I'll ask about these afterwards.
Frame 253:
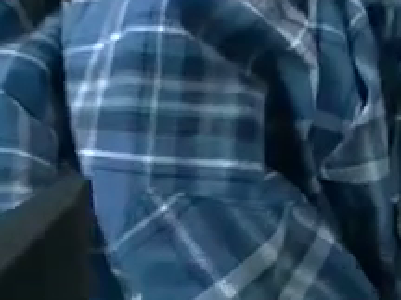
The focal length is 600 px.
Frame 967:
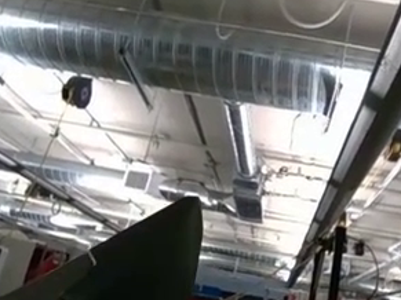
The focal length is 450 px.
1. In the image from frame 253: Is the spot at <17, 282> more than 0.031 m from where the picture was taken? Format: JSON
{"result": true}
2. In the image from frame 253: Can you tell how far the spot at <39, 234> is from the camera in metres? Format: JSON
{"result_m": 0.081}
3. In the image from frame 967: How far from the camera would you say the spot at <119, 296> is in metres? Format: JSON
{"result_m": 0.070}
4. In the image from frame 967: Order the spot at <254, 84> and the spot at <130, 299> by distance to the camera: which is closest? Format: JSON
{"result": "spot at <130, 299>"}
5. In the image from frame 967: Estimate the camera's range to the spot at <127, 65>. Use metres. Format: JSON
{"result_m": 2.632}
